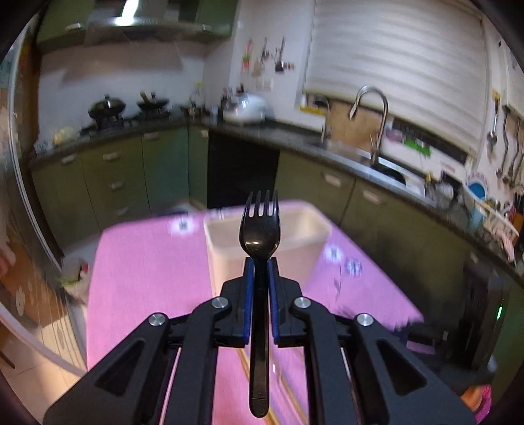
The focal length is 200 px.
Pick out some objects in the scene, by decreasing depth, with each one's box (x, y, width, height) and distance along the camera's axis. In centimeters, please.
1. black wok: [137, 92, 32, 19]; 127.0 cm
2. white rice cooker: [223, 93, 45, 32]; 124.6 cm
3. silver faucet: [313, 94, 17, 51]; 121.5 cm
4. wooden cutting board: [327, 101, 54, 51]; 114.1 cm
5. silver faucet: [348, 85, 40, 81]; 99.2 cm
6. black wok: [88, 95, 38, 26]; 96.8 cm
7. metal sink: [312, 139, 113, 59]; 89.7 cm
8. beige plastic bin: [204, 202, 127, 94]; 27.4 cm

